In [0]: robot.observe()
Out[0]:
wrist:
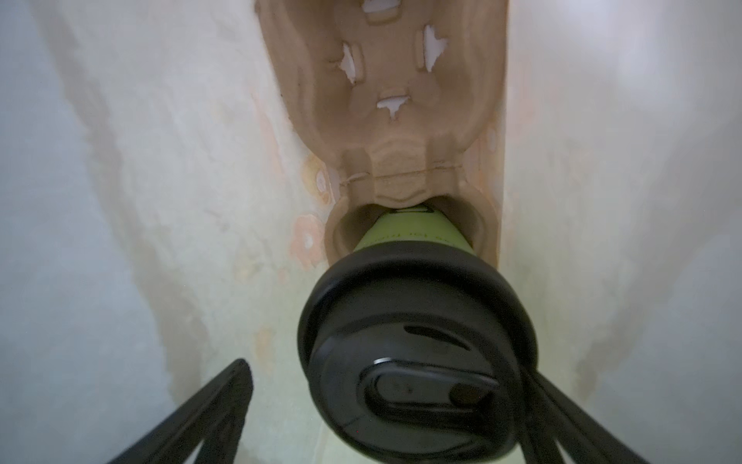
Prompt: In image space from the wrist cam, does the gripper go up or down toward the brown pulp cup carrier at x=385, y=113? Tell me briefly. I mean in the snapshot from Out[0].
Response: Up, in the camera frame.

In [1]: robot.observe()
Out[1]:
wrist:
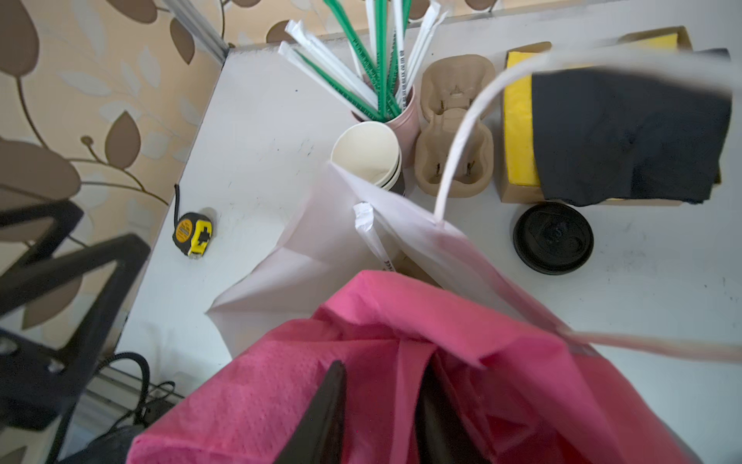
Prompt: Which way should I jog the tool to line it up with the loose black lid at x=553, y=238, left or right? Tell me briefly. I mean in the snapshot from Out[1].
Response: The loose black lid at x=553, y=238? right.

